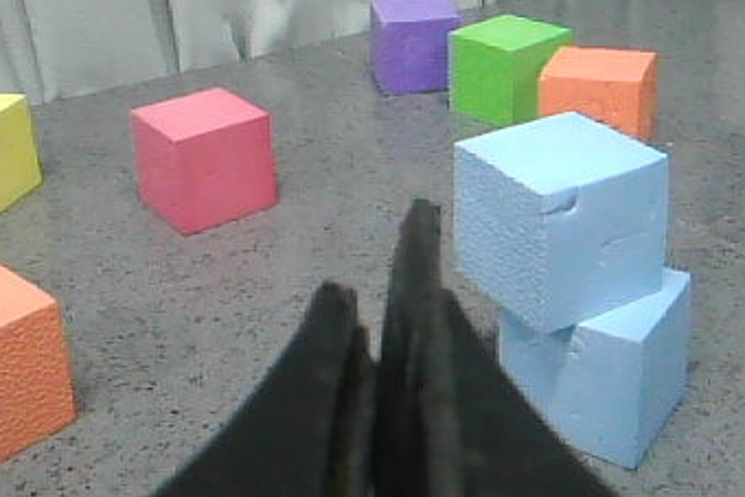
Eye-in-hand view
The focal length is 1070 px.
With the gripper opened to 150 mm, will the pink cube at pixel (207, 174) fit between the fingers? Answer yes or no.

yes

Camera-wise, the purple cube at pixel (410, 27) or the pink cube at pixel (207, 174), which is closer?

the pink cube

